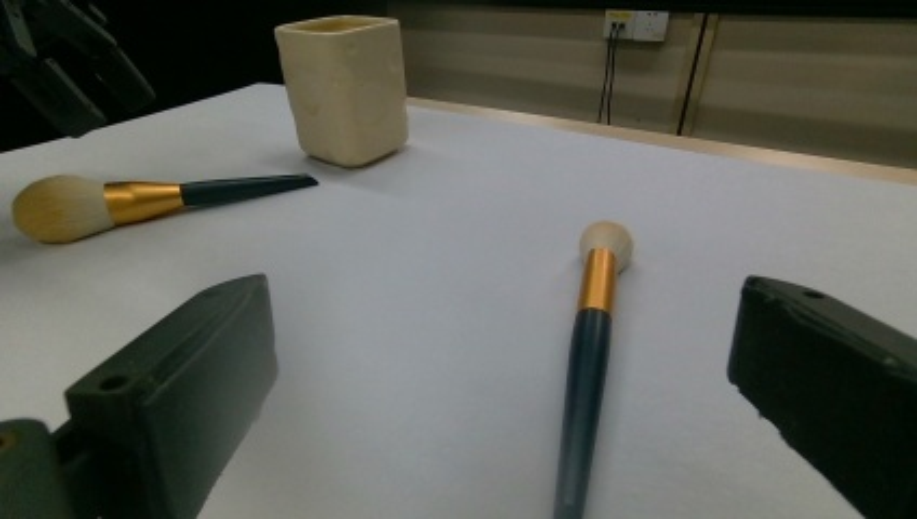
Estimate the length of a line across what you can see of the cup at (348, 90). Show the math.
Real span ≈ 9.7 cm
Edge pixels: (287, 98), (403, 84)
Span in the image = √((403 - 287)² + (98 - 84)²) = 117 px
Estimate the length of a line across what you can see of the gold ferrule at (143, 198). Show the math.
Real span ≈ 2.6 cm
Edge pixels: (143, 182), (143, 219)
Span in the image = 219 - 182 = 37 px
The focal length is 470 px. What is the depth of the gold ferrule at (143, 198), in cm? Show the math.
Depth = focal length · real span / span in the image = 470 · 2.6 / 37 = 33.0 cm
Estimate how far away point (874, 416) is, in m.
0.062
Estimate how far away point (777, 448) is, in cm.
17.2
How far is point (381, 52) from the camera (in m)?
0.373
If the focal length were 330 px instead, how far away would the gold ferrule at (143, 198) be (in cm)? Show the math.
Depth = focal length · real span / span in the image = 330 · 2.6 / 37 = 23.2 cm
